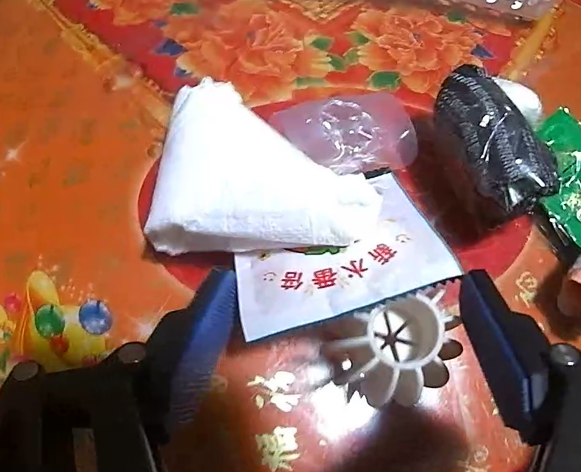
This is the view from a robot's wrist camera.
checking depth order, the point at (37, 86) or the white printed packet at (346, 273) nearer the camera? the white printed packet
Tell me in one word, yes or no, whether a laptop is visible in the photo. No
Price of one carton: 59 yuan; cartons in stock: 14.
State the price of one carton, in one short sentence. One carton costs 59 yuan.
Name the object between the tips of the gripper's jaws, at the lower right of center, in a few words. a pale flower-shaped plastic piece
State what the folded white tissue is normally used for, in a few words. wiping or cleaning
